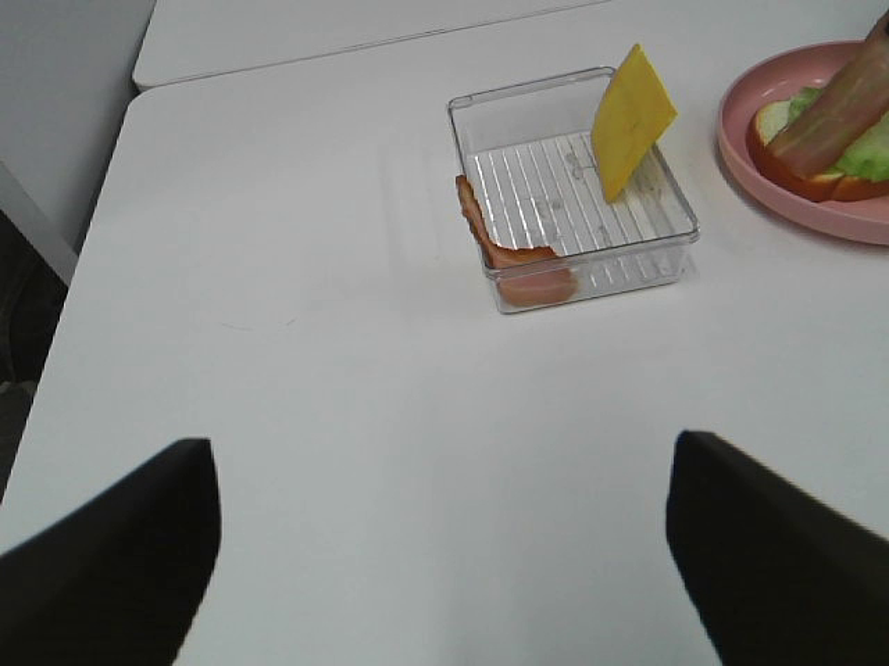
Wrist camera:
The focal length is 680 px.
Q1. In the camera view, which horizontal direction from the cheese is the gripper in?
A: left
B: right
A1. A

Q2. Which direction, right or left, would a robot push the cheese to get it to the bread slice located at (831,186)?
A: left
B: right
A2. B

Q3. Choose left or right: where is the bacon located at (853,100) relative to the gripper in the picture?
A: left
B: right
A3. B

